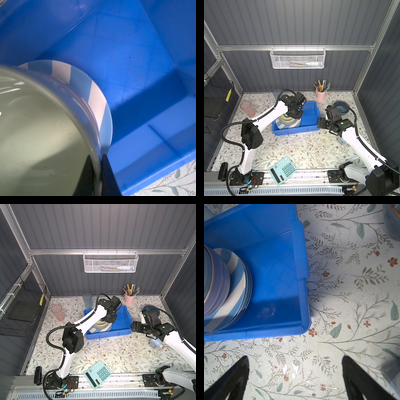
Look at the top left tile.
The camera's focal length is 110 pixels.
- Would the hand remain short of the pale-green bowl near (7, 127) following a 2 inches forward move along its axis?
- nope
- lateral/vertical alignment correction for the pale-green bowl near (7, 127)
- 3.8 inches to the left / 0.3 inches up
